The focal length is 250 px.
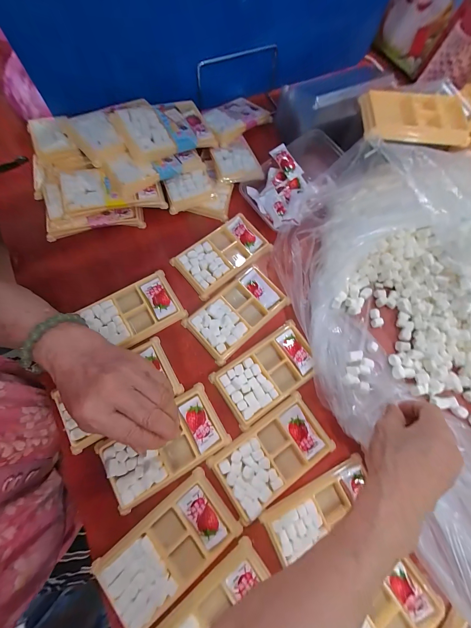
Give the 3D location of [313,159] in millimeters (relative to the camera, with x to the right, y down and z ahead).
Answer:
(136, -270, 433)

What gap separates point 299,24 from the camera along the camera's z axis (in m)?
0.39

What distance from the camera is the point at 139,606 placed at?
24.3 centimetres

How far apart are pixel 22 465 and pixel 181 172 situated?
42.0 cm

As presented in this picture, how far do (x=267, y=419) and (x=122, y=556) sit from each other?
0.20 metres

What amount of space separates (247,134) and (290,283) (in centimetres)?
29.7

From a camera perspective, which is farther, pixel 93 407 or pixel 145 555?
pixel 145 555

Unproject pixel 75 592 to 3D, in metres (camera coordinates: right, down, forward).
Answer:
(-0.406, 0.708, 0.632)

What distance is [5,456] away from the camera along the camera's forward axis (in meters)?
0.24

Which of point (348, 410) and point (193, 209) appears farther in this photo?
point (193, 209)

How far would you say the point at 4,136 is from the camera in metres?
0.41

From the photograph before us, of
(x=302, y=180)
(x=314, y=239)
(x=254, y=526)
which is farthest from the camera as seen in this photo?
(x=302, y=180)

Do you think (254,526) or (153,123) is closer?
(254,526)

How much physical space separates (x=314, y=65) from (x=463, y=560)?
80.1 centimetres

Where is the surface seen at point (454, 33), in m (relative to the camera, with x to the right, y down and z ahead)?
(0.374, -0.479, 0.425)

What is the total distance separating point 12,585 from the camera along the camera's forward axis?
218mm

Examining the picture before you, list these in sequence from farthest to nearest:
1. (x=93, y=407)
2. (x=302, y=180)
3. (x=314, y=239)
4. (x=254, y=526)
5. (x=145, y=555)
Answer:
1. (x=302, y=180)
2. (x=314, y=239)
3. (x=254, y=526)
4. (x=145, y=555)
5. (x=93, y=407)

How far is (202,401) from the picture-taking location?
1.006 ft

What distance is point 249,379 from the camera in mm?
317

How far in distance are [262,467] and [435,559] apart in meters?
0.20

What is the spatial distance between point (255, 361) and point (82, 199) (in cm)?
32.5

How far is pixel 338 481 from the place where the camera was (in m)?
0.29

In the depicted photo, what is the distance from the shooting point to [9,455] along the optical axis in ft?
0.81
